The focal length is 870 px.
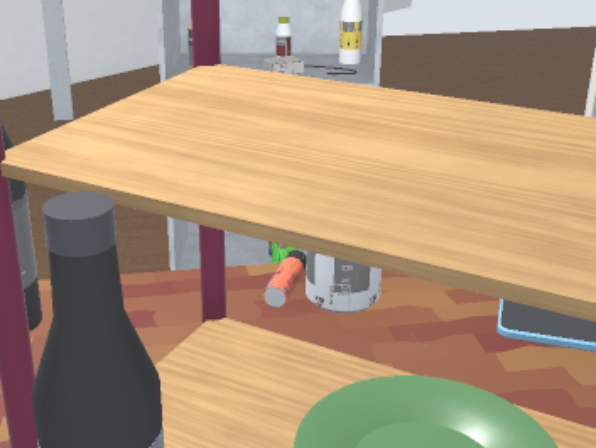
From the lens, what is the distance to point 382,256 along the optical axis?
35.6 cm

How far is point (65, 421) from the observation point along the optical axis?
14.79 inches

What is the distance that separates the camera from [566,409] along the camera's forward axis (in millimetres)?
622

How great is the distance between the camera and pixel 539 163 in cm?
44.8

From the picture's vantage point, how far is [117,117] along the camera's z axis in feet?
1.664

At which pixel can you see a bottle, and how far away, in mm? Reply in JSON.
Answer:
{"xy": [100, 430], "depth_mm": 377}

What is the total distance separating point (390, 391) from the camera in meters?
0.600

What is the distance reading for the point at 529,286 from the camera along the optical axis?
1.092ft

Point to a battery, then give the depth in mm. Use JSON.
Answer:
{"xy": [286, 279], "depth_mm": 741}
